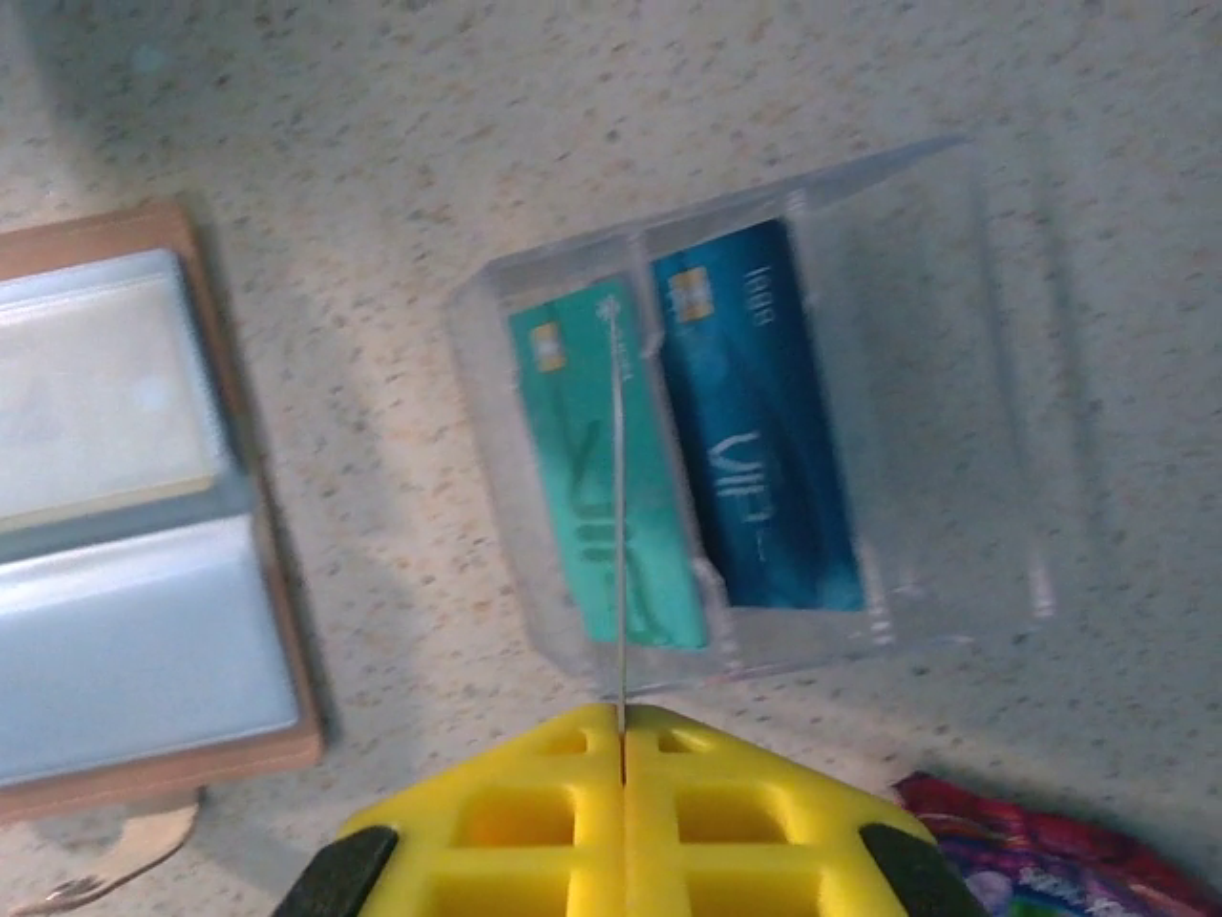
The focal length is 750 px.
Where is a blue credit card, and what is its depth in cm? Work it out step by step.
Pixel: (739, 371)
Opposite edges: (715, 239), (789, 608)
Apparent size = √((789 - 715)² + (608 - 239)²) = 376 px
True size ≈ 8.5 cm
Depth = focal length × true size / apparent size = 750 × 8.5 / 376 = 17.0 cm
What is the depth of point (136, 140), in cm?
19.8
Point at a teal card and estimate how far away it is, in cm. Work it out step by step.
Pixel: (562, 335)
Opposite edges: (564, 296), (646, 645)
Apparent size = √((646 - 564)² + (645 - 296)²) = 359 px
True size ≈ 8.6 cm
Depth = focal length × true size / apparent size = 750 × 8.6 / 359 = 18.0 cm
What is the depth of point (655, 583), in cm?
17.7
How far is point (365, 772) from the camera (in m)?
0.221
